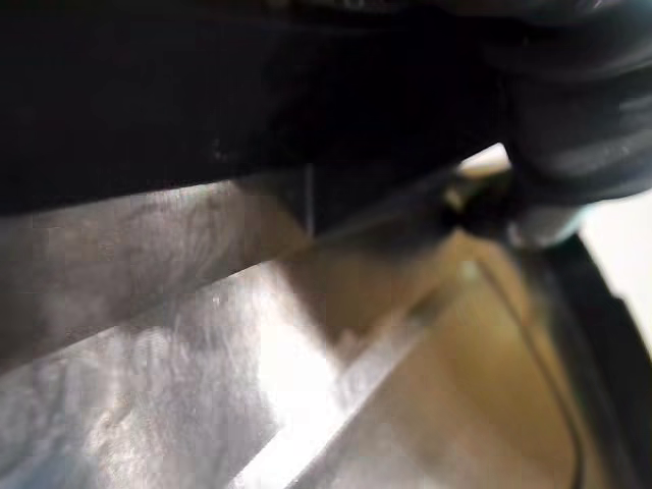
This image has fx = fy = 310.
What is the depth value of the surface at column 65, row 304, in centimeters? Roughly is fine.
13cm.
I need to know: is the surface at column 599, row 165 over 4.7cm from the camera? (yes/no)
yes
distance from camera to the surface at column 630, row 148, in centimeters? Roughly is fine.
Close to 9cm.
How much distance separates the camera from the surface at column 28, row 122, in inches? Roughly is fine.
About 3in from the camera.
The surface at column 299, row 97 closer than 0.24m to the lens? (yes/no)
yes
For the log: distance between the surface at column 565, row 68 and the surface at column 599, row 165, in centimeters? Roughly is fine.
It comes to 4cm.
